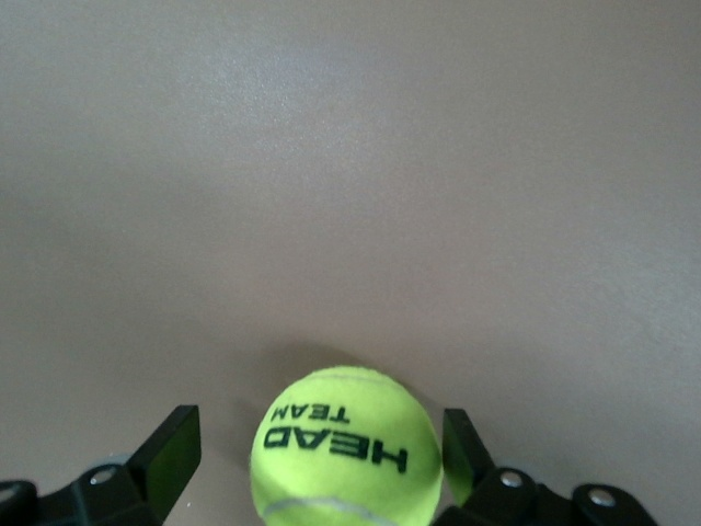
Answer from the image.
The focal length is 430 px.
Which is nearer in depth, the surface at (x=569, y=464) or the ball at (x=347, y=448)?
the ball at (x=347, y=448)
